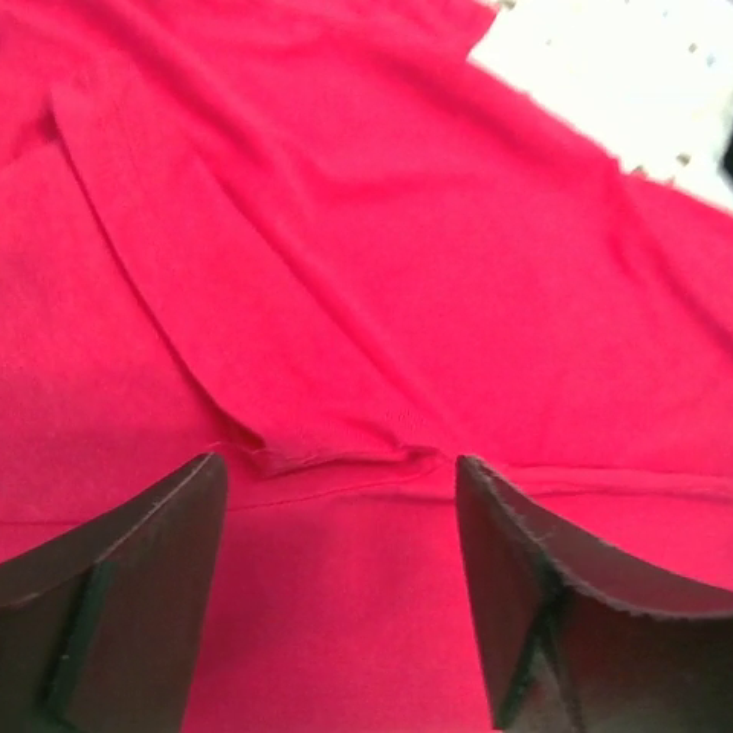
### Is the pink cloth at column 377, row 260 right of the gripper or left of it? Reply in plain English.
With the gripper as reference, the pink cloth at column 377, row 260 sits to the right.

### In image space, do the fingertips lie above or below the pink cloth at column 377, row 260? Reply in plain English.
In the frame, the fingertips are below the pink cloth at column 377, row 260.

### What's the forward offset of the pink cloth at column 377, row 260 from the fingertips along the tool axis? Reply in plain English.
Along the gripper's pointing direction, the pink cloth at column 377, row 260 lies ahead of the fingertips by 11.9 centimetres.

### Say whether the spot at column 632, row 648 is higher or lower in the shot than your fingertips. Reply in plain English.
In the shot, the spot at column 632, row 648 appears lower than the fingertips.

